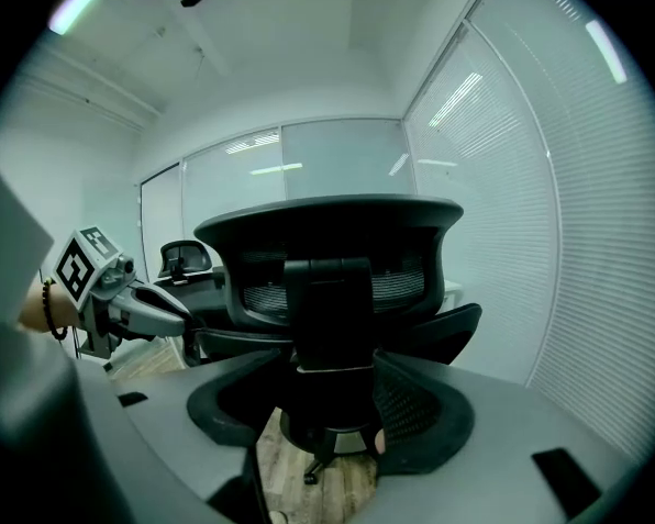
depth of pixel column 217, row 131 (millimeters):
1439
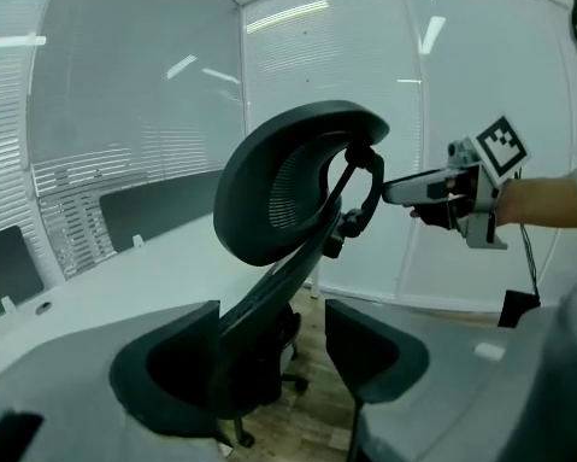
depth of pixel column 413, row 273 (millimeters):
1159
